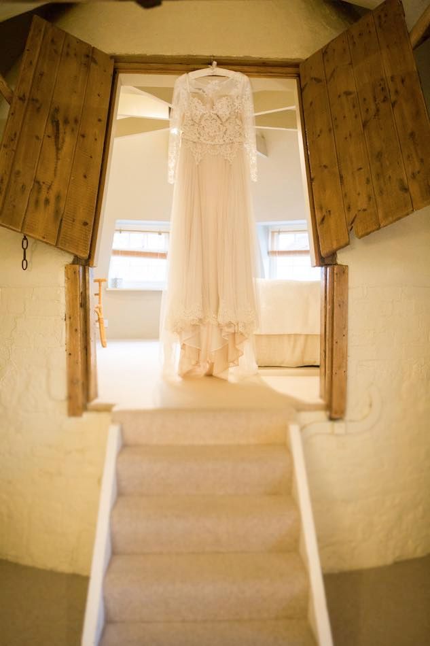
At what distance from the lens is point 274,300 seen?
341 centimetres

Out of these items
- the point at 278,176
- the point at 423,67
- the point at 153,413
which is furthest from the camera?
the point at 278,176

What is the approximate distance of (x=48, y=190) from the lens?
204 cm

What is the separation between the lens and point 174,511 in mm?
1829

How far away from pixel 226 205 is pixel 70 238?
114 centimetres

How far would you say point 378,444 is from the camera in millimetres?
2250

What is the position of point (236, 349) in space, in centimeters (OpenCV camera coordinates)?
(15, 18, 289)

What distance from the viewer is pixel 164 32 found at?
2.33m

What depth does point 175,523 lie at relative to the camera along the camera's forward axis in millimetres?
1801

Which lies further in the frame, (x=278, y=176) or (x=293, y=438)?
(x=278, y=176)

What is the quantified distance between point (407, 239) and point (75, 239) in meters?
1.75

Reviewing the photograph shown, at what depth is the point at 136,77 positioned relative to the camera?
243cm

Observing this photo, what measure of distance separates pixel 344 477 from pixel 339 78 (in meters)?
2.10

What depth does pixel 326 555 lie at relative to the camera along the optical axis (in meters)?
2.18

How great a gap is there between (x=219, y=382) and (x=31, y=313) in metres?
1.30

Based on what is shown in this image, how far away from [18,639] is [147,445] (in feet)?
3.01

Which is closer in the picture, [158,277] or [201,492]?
[201,492]

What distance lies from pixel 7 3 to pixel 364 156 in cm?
207

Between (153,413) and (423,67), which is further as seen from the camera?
(423,67)

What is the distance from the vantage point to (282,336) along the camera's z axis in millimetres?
3414

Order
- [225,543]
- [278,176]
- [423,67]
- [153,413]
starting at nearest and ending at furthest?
[225,543]
[153,413]
[423,67]
[278,176]

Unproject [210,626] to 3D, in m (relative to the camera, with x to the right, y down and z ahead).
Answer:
(-0.02, 1.18, 1.62)

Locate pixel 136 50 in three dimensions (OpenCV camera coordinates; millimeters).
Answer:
(-438, -1513, 2311)
